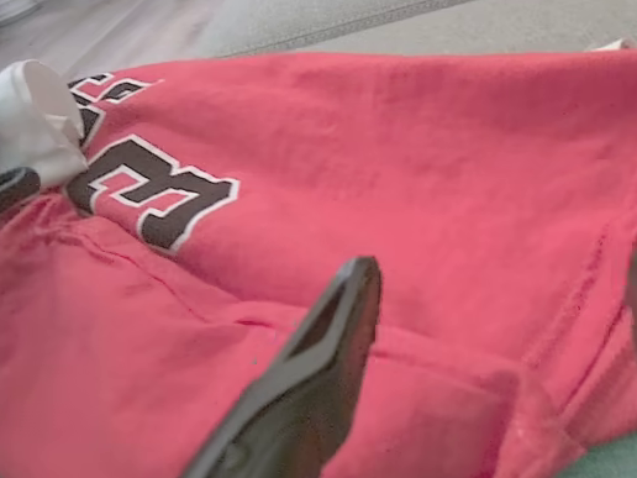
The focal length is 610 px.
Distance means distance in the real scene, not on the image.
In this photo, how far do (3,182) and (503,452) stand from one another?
215mm

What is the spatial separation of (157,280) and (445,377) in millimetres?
104

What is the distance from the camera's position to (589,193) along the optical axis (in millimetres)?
186

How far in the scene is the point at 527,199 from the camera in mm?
197

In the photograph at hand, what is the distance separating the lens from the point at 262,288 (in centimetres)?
19.9

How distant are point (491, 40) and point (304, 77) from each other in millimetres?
118

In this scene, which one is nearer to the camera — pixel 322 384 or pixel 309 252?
pixel 322 384

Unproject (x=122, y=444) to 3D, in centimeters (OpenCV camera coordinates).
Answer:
(-4.5, 4.9, 16.4)

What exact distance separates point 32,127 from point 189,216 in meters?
0.08

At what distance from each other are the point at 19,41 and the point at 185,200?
2946 millimetres

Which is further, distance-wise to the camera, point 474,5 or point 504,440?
point 474,5

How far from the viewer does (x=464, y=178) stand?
0.698ft

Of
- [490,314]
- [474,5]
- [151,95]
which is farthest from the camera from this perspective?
[474,5]

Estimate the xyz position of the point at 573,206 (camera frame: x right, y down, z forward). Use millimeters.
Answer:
(82, -10, 187)

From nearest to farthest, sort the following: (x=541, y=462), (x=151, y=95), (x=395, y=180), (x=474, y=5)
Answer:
(x=541, y=462) < (x=395, y=180) < (x=151, y=95) < (x=474, y=5)

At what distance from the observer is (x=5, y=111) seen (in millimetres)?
272

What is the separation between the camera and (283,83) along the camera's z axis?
10.30 inches

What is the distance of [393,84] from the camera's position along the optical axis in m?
0.23

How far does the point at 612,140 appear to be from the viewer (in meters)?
0.19

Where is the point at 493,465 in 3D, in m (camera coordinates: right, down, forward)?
(0.036, 0.049, 0.126)

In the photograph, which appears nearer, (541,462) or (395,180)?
(541,462)

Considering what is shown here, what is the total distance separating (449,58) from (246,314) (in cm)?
11.5

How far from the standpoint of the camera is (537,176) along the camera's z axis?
0.20 metres
